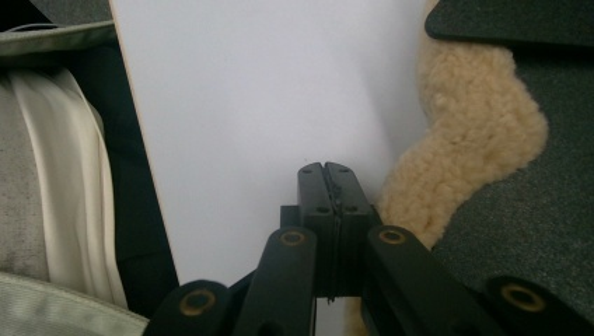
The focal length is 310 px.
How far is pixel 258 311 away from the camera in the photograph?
5.1cm

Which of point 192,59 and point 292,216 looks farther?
point 192,59

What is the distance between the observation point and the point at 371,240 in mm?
70

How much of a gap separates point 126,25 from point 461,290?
180mm

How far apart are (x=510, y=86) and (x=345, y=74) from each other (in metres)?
0.063

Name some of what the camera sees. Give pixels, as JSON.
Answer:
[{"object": "pale sleeve", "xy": [49, 182]}]

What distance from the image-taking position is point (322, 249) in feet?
0.258

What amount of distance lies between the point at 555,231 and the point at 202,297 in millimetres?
112

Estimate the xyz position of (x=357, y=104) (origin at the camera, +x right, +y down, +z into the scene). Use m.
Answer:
(0.027, -0.028, 0.134)

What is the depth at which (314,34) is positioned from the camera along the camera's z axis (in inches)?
5.45

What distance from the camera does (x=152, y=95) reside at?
0.149 meters

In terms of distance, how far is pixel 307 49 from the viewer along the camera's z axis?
0.455ft

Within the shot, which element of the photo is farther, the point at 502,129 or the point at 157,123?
the point at 157,123

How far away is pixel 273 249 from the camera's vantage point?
6.7 centimetres

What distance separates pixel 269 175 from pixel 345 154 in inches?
1.38

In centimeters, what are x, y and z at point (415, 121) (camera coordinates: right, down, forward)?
(5.1, -2.0, 13.0)

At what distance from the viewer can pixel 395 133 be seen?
131 mm
